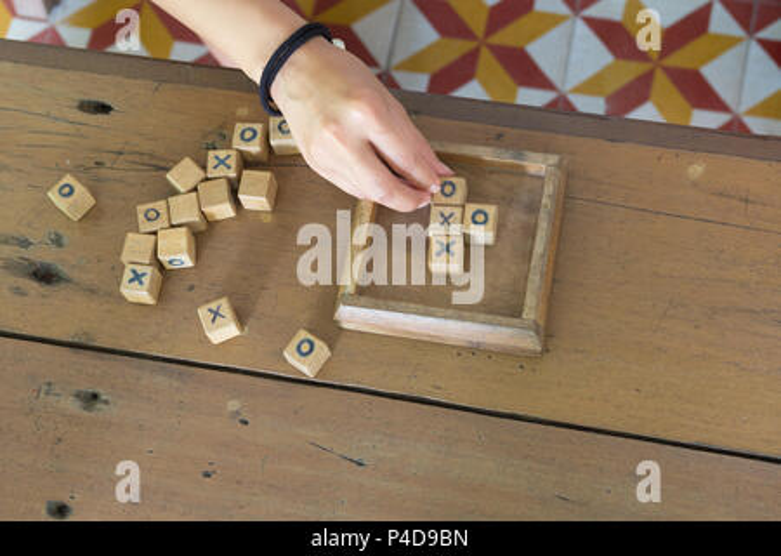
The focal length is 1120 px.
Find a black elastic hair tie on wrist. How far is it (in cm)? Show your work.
Location: (283, 59)
Opposite edges: (261, 103), (313, 23)
Span in the image = √((313 - 261)² + (103 - 23)²) = 95 px
Physical span ≈ 6.4 cm
Depth = focal length × physical span / span in the image = 1120 × 6.4 / 95 = 75.5 cm
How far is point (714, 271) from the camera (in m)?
0.789
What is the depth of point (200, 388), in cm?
78.6
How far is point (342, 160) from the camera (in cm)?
75.2
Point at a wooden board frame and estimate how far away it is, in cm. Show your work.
Location: (460, 318)
Opposite edges: (386, 334), (564, 186)
Span in the image = √((564 - 386)² + (334 - 186)²) = 231 px
Physical span ≈ 16.0 cm
Depth = focal length × physical span / span in the image = 1120 × 16.0 / 231 = 77.6 cm
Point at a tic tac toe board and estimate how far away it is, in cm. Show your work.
Location: (502, 259)
Opposite edges: (401, 336), (564, 160)
Span in the image = √((564 - 401)² + (336 - 160)²) = 240 px
Physical span ≈ 16.8 cm
Depth = focal length × physical span / span in the image = 1120 × 16.8 / 240 = 78.4 cm
